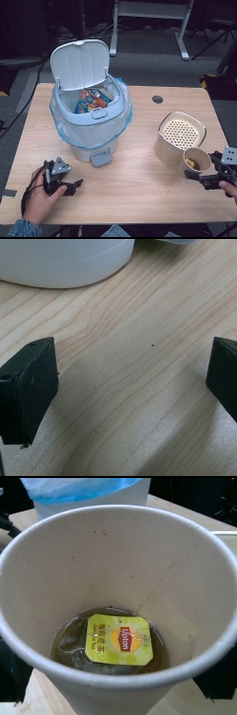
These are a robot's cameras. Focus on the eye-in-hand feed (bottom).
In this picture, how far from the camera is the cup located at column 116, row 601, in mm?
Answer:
It's about 137 mm away.
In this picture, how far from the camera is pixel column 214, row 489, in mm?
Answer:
It's about 1579 mm away.
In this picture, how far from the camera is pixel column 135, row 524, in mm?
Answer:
It's about 92 mm away.
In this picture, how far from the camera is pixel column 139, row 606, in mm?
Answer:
It's about 131 mm away.
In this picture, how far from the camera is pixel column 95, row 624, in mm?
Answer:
It's about 125 mm away.
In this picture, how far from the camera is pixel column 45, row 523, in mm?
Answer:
It's about 79 mm away.
